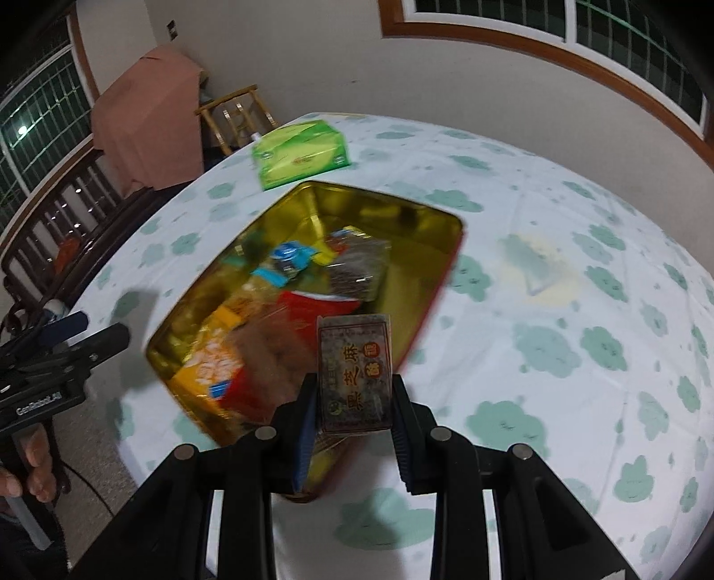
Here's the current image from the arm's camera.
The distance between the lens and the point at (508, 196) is 11.5 inches.
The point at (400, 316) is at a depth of 8.6 inches.
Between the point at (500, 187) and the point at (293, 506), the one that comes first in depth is the point at (293, 506).
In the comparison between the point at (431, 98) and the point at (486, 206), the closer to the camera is the point at (486, 206).
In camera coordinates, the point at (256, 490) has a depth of 2.0 inches.
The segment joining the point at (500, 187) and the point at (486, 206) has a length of 2.4 inches.
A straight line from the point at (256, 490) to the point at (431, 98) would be 50.7 inches long.
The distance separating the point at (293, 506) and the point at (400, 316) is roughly 6.5 inches.
